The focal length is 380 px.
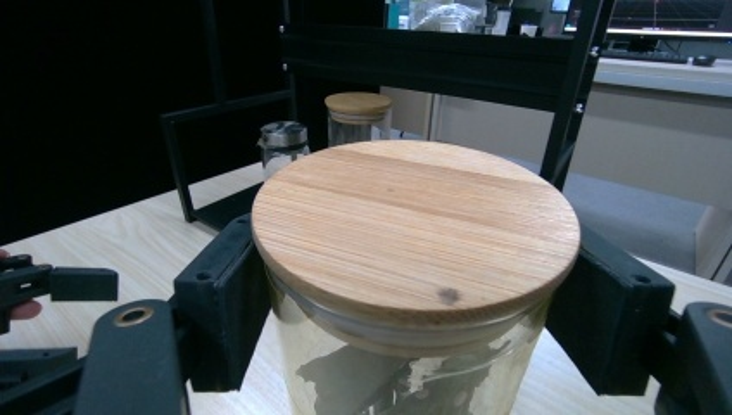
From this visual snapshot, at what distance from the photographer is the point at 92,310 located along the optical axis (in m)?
0.337

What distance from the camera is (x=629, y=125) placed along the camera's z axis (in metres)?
1.329

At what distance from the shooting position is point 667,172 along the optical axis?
1311mm

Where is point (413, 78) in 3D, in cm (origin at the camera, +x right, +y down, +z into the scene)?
(5.6, -15.1, 43.9)

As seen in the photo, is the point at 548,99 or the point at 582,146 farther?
the point at 582,146

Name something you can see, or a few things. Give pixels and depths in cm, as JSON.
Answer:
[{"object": "round wooden lid", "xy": [415, 227], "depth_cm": 6.3}, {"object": "held jar", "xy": [406, 383], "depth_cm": 6.1}]

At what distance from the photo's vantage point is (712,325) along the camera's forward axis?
59 millimetres

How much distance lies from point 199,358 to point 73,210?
3.179ft

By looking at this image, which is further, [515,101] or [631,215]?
[631,215]

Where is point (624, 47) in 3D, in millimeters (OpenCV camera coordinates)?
(1149, -711, 1653)

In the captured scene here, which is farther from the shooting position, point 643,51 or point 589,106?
point 643,51

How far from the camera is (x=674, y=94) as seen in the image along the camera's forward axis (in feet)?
4.020

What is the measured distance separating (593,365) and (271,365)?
26.3cm

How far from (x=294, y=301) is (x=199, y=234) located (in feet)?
1.433

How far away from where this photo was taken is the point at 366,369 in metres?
0.061

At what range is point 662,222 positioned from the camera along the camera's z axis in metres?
1.838

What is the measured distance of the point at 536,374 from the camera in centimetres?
29.1

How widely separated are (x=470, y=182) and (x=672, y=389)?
0.049 m
